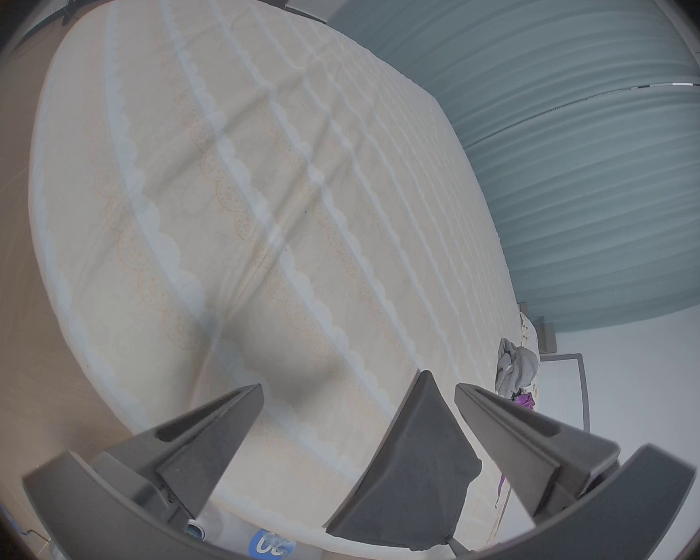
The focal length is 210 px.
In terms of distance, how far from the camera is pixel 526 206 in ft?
3.633

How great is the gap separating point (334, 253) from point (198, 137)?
0.155 m

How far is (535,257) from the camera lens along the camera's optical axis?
121.6 cm

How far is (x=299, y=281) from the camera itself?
167 mm

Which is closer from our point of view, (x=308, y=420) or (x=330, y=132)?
(x=308, y=420)

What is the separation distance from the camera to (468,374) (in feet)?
1.198

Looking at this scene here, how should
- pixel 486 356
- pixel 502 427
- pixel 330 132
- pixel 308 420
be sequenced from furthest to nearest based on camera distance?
pixel 486 356 → pixel 330 132 → pixel 308 420 → pixel 502 427

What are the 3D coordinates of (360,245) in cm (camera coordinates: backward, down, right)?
(-22.5, -3.7, 1.2)

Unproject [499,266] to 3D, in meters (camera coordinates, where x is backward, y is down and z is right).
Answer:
(-0.855, -0.069, 0.705)

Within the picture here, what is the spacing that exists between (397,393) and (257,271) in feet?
0.636

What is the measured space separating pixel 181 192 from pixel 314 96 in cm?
21.9

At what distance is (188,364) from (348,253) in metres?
0.163

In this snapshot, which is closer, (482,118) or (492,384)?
(492,384)

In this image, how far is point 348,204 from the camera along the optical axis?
224mm

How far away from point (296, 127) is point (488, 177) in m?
1.505

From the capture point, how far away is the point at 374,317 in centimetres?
21.7

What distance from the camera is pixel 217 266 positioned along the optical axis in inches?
4.98

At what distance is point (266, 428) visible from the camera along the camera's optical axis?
0.121m

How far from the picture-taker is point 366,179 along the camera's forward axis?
256mm

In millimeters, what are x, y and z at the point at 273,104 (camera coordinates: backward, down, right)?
(-176, -184, -82)

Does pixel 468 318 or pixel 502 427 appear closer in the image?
pixel 502 427

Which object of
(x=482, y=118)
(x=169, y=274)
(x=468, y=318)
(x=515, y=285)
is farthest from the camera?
(x=515, y=285)

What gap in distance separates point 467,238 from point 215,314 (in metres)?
0.582
